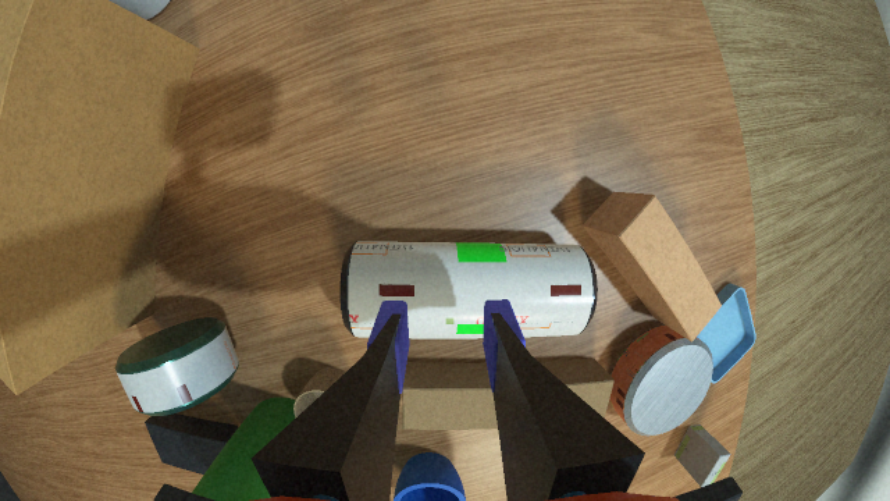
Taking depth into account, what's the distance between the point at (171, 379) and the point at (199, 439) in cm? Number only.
11.2
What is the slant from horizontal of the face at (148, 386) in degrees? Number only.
14
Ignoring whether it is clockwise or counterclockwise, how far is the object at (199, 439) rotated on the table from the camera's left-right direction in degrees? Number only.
0
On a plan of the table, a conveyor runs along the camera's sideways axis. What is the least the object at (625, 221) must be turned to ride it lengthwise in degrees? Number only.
45
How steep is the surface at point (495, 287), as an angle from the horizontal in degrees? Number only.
20
